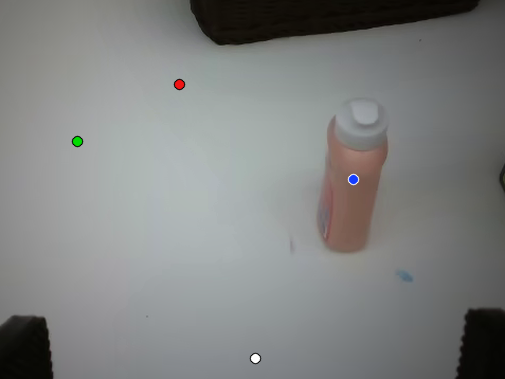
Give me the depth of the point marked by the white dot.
37.8 cm
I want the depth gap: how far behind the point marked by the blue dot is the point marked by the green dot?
13.5 cm
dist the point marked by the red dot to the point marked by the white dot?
25.0 cm
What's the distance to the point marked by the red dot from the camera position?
53.3 cm
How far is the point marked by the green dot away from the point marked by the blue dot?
23.7 cm
